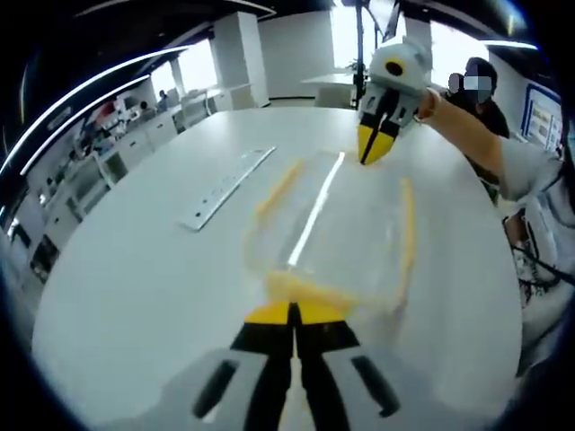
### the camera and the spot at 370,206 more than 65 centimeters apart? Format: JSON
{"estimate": false}

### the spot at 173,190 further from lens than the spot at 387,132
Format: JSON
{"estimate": true}

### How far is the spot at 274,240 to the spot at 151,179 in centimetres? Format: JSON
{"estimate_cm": 46.8}

